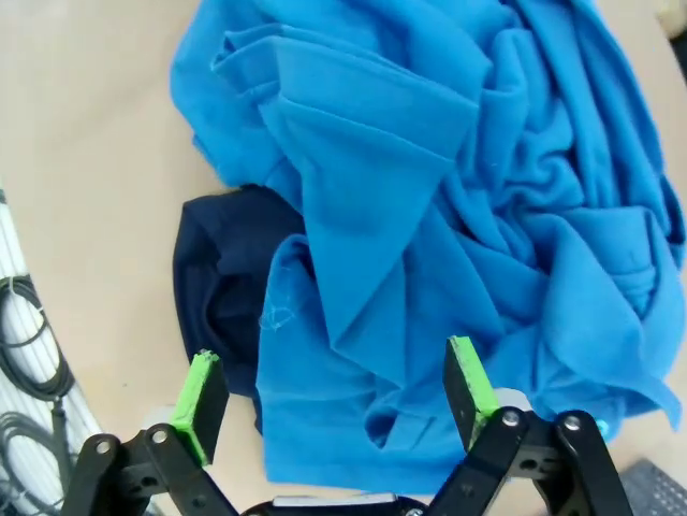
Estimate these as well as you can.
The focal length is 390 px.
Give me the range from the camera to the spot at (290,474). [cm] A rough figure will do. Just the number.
26

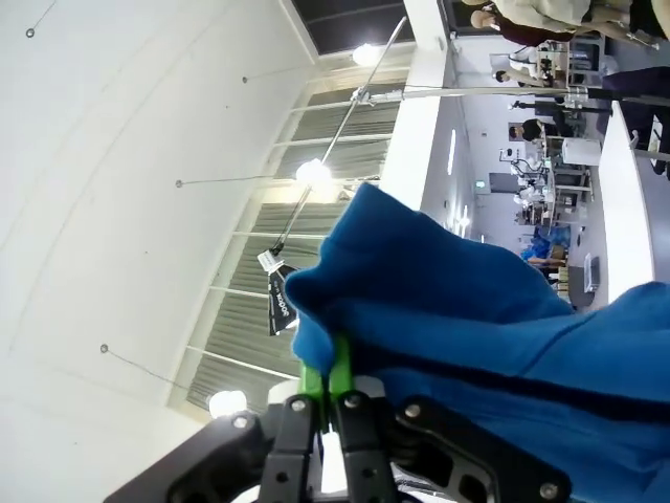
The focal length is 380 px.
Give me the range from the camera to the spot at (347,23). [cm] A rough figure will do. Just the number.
623

